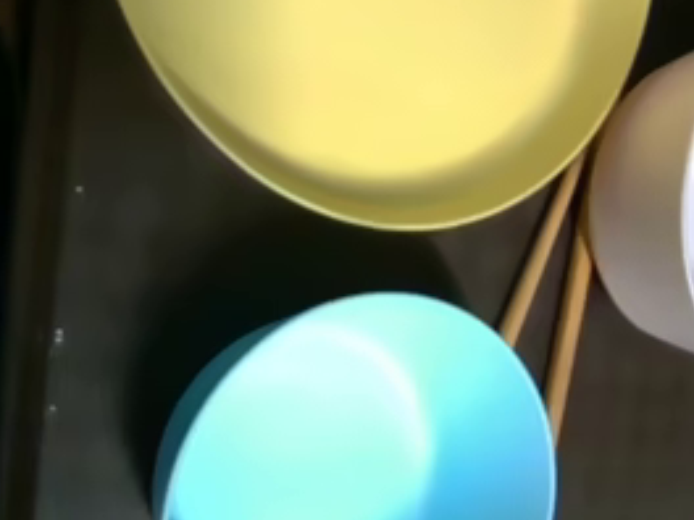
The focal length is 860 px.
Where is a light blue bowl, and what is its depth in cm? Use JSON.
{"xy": [356, 476], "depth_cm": 26.8}
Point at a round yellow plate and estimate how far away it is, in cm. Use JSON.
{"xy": [385, 6], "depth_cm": 25.9}
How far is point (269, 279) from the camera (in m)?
0.257
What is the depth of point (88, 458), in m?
0.241
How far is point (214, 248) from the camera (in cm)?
24.9
